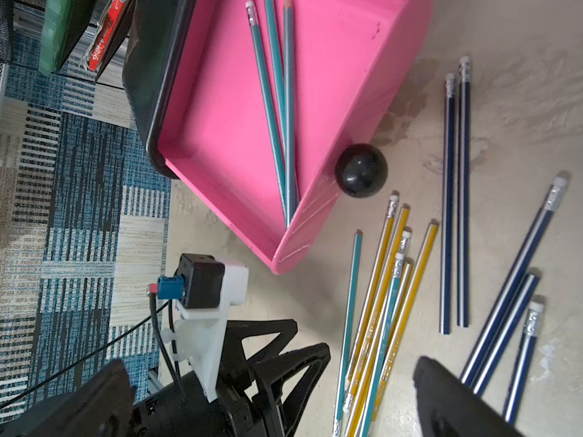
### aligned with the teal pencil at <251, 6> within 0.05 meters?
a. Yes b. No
b. No

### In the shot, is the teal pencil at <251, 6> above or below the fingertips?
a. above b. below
a. above

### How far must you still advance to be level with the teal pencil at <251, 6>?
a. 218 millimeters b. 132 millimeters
a. 218 millimeters

